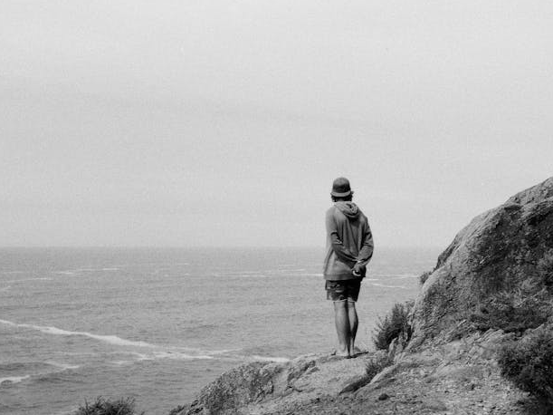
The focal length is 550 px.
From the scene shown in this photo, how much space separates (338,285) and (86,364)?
172 ft

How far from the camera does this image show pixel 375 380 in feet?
28.4

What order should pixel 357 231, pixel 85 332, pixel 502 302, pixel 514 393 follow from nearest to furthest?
1. pixel 514 393
2. pixel 502 302
3. pixel 357 231
4. pixel 85 332

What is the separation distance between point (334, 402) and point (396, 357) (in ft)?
5.44

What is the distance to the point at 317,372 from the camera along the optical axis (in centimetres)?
1031

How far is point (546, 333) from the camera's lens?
7.10 m

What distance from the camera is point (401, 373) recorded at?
8503 mm

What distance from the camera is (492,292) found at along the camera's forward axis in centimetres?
923

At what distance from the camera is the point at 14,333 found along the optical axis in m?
70.8

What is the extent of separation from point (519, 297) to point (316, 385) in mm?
3724

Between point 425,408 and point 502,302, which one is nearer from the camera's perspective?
point 425,408

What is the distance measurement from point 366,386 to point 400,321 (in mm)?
2991

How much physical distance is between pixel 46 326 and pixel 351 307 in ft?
250

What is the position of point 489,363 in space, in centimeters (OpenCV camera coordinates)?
(304, 223, 789)

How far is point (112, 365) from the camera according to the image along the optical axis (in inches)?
2200

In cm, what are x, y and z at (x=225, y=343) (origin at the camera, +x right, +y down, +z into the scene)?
(-618, 1661, 6692)

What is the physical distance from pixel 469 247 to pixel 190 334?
66809mm

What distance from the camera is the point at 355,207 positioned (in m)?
10.4

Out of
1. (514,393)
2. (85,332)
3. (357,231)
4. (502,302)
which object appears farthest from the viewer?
(85,332)

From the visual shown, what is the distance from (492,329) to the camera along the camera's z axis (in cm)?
854

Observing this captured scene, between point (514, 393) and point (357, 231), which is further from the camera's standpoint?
point (357, 231)

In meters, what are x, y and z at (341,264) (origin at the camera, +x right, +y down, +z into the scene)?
(1.21, 1.05, 10.21)
